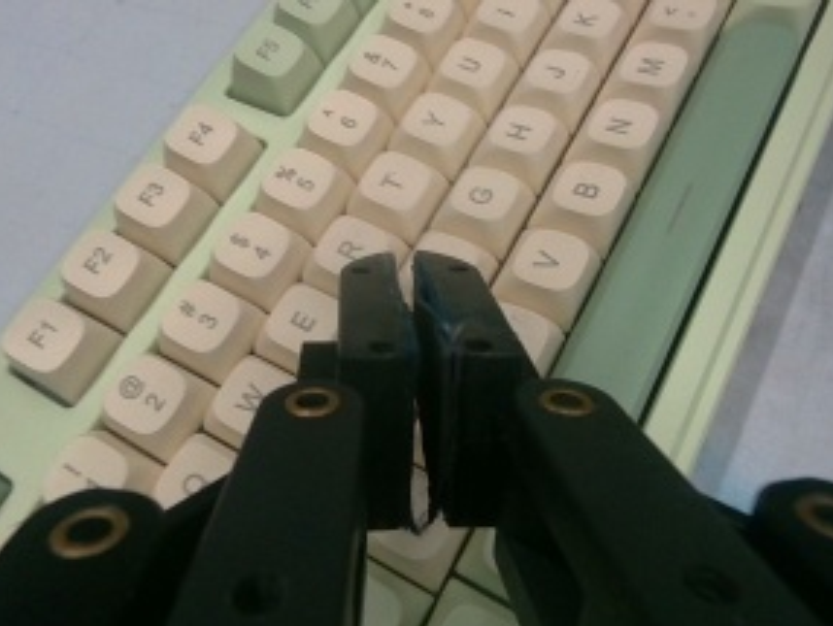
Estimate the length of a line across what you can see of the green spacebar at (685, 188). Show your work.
Physical size ≈ 1.7 cm
Endpoints: (653, 173), (732, 211)
Apparent size = sqrt((732 - 653)^2 + (211 - 173)^2) = 88 px
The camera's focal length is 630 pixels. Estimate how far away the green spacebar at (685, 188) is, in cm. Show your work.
Distance = focal length * physical size / apparent size = 630 * 1.7 / 88 = 12.2 cm
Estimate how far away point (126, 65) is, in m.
0.223
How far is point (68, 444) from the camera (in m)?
0.120
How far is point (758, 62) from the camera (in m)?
0.139
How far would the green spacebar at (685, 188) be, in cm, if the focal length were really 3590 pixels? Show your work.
Distance = focal length * physical size / apparent size = 3590 * 1.7 / 88 = 69.4 cm
